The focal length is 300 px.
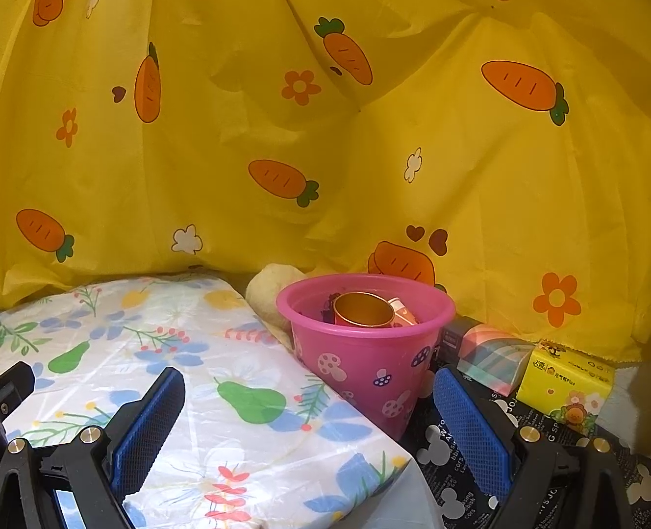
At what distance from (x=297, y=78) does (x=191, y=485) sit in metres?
0.69

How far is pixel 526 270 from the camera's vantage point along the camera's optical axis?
1.327ft

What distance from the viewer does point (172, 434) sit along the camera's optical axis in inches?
9.09

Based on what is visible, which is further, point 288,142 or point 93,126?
point 288,142

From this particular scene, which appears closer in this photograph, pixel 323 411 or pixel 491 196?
pixel 323 411

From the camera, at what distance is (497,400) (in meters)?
0.38

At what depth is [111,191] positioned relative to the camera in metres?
0.45

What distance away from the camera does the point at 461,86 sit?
1.398ft

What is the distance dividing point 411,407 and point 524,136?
44.0 cm

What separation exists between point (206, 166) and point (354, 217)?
0.35 metres

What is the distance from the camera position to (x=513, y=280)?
42.8 cm

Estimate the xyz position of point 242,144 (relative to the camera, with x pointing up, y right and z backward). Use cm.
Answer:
(26.7, -17.8, -61.3)

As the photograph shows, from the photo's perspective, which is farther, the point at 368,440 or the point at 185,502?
the point at 368,440

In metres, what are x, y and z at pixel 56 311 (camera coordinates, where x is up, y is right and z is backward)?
(-0.079, -0.520, -0.409)

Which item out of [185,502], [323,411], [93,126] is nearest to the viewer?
[185,502]

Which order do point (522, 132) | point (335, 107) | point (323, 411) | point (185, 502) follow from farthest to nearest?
point (335, 107)
point (522, 132)
point (323, 411)
point (185, 502)

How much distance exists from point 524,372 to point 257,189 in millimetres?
634

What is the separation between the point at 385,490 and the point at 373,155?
0.62m

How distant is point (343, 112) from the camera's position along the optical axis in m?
0.64

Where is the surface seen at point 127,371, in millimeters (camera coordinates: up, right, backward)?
(-134, -253, -309)

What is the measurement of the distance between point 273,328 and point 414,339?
0.33m

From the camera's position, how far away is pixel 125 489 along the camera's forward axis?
0.164 feet

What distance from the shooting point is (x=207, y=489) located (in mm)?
180
